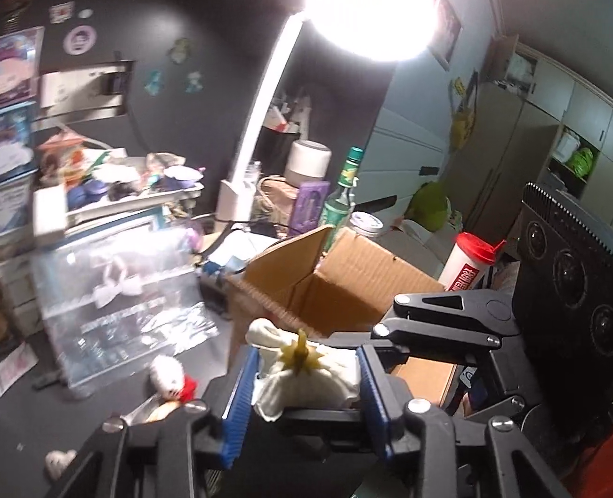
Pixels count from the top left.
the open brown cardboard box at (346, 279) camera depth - 355 millimetres
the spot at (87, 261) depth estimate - 272 millimetres
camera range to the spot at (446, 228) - 1661 millimetres
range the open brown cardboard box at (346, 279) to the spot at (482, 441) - 297 millimetres
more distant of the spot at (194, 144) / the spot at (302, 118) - the spot at (302, 118)
